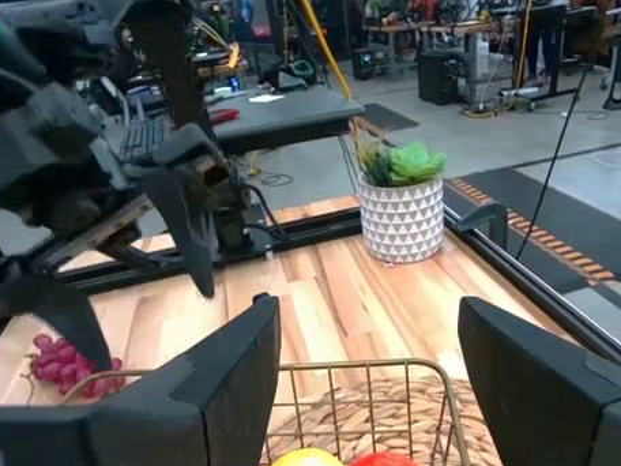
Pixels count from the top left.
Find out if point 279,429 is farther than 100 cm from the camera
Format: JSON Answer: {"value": false}
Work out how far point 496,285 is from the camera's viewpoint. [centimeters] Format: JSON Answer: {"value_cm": 59.8}
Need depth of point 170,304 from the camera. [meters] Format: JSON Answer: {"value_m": 0.677}
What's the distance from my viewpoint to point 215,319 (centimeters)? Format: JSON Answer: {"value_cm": 62.6}
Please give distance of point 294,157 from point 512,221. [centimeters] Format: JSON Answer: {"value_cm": 200.7}
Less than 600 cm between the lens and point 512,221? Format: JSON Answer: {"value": true}
